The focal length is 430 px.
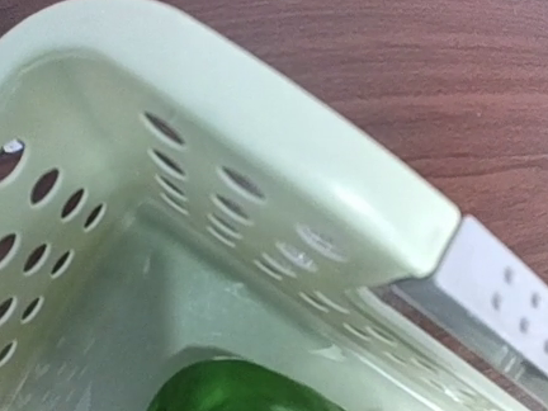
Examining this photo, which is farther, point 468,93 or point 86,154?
point 468,93

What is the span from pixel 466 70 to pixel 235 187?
131mm

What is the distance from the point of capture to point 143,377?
116 mm

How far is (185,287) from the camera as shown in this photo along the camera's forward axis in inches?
4.86

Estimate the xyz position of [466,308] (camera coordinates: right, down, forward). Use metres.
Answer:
(0.025, 0.013, 0.050)

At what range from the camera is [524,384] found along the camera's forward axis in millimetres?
57

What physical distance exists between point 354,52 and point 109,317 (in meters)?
0.122

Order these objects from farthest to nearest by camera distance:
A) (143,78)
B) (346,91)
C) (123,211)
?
(346,91) → (123,211) → (143,78)

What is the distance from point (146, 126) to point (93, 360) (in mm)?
84

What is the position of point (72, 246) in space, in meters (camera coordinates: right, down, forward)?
(-0.052, 0.010, 0.101)

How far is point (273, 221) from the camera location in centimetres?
6.8

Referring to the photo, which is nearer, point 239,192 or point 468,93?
point 239,192

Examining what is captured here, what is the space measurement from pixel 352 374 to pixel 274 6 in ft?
0.427

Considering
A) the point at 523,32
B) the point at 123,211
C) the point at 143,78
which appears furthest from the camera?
the point at 523,32

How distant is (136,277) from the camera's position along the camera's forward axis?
12.2 centimetres

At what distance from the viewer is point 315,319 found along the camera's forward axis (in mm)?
124

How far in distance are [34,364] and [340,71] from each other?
140 millimetres

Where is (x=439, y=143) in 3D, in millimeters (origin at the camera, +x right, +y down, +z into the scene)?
(60, -23, 146)

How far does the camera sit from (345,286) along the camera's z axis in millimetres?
75

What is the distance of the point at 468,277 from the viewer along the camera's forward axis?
50 mm

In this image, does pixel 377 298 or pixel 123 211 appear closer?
pixel 377 298

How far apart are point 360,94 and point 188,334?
98mm

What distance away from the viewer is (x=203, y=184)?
0.246ft
